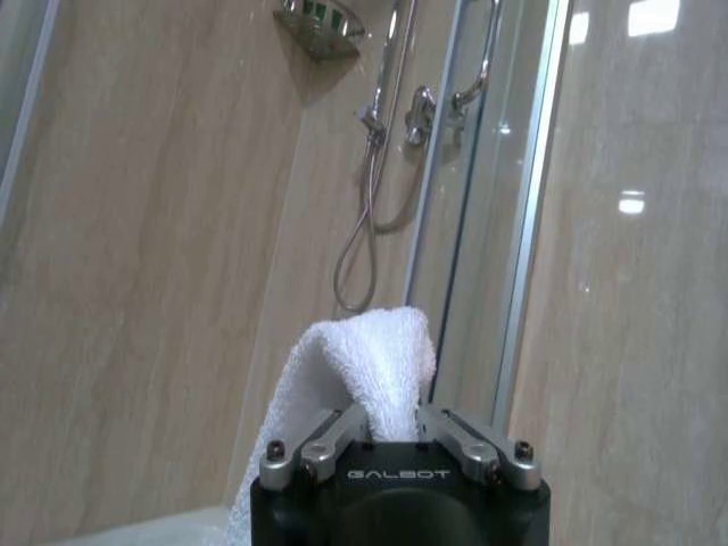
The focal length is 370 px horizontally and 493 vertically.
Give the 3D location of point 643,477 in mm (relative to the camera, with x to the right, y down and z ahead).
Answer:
(508, 272, 679)

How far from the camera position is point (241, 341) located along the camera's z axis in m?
1.215

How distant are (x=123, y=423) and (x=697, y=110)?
140.7 cm

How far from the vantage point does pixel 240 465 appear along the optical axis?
46.51 inches

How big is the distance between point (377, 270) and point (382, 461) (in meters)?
0.925

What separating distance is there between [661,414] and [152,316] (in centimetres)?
116.2

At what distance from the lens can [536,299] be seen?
83.4 centimetres

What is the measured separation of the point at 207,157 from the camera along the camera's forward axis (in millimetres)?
1041

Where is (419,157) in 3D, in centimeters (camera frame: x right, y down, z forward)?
(14.4, -26.6, 105.5)

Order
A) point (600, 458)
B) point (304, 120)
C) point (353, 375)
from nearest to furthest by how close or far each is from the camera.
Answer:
point (353, 375) → point (600, 458) → point (304, 120)

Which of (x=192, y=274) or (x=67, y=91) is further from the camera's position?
(x=192, y=274)

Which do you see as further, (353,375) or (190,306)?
(190,306)

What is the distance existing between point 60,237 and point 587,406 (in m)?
1.160

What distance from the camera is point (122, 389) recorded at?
3.066 ft

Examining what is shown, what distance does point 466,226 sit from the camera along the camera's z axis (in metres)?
0.540

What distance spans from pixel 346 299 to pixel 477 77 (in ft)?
2.132

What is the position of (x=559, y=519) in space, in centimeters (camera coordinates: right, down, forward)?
(37.4, 35.1, 72.1)

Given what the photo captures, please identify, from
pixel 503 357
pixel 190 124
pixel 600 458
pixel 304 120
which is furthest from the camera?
pixel 304 120

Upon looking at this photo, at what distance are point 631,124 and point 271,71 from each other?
0.992 m

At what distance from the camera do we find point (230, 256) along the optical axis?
1141mm

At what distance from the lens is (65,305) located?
0.825 metres

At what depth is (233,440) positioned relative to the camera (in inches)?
48.24

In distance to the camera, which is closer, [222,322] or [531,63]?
[531,63]
